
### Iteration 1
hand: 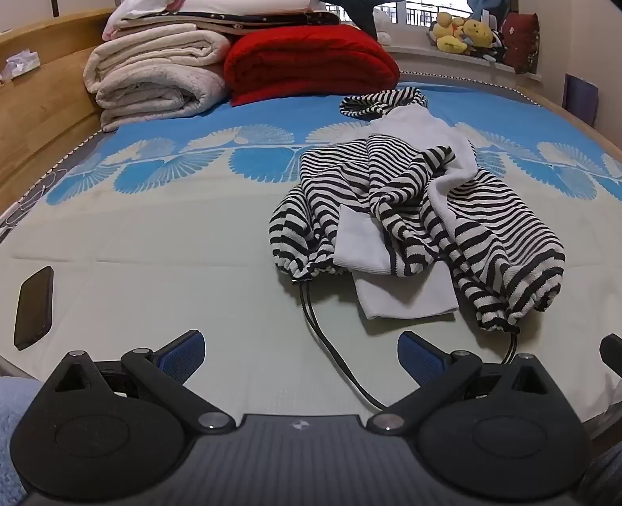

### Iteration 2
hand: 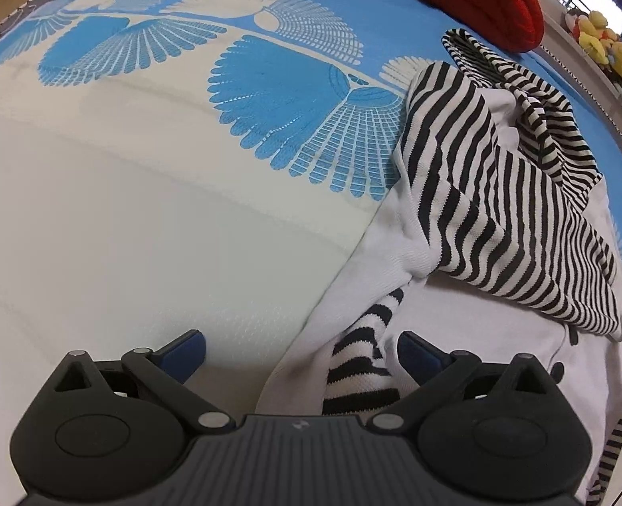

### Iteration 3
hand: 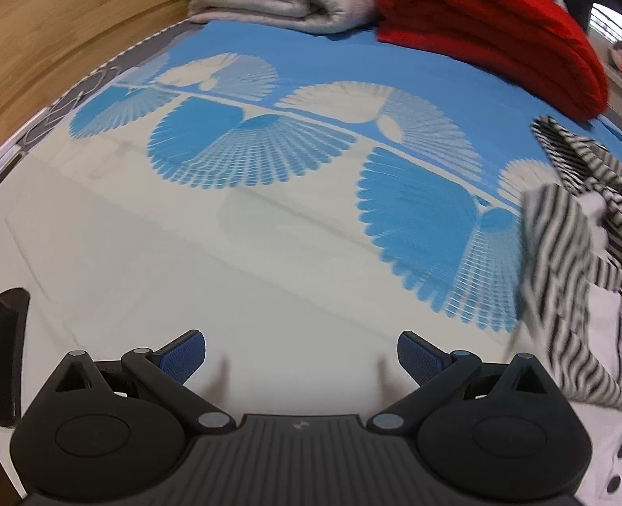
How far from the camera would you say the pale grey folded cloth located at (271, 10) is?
From the lens, the pale grey folded cloth located at (271, 10) is about 559 mm away.

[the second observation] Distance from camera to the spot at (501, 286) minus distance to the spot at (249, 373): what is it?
The additional distance from the camera to the spot at (501, 286), beyond the spot at (249, 373), is 34 mm.

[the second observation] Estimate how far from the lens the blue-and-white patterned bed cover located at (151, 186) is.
The depth of the blue-and-white patterned bed cover located at (151, 186) is 186 mm.

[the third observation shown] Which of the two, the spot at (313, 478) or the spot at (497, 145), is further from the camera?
Of the spot at (313, 478) and the spot at (497, 145), the one sitting further away is the spot at (497, 145).

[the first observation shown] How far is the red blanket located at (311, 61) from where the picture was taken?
The z-distance from the camera to the red blanket located at (311, 61) is 819 mm.

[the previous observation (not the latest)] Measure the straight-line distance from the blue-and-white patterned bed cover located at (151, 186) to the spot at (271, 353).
The blue-and-white patterned bed cover located at (151, 186) and the spot at (271, 353) sit about 139 mm from each other.

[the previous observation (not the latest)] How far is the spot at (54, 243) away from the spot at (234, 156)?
distance from the spot at (54, 243) to the spot at (234, 156) is roughly 151 mm

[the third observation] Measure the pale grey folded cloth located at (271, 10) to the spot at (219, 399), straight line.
The Euclidean distance from the pale grey folded cloth located at (271, 10) to the spot at (219, 399) measures 802 mm.

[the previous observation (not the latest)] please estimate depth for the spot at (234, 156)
Measured from the camera, the spot at (234, 156) is 206 mm away.

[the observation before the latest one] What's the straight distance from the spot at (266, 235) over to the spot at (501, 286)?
From the spot at (266, 235) to the spot at (501, 286) it is 177 mm.

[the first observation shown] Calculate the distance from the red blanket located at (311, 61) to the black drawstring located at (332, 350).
A straight line from the red blanket located at (311, 61) to the black drawstring located at (332, 350) would be 897 mm long.

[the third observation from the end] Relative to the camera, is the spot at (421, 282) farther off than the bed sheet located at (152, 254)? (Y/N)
N

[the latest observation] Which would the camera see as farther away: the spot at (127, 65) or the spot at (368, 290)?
Measured from the camera, the farther of the spot at (127, 65) and the spot at (368, 290) is the spot at (127, 65).

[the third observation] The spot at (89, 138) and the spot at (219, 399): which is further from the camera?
Between the spot at (89, 138) and the spot at (219, 399), the one lying at greater depth is the spot at (89, 138).

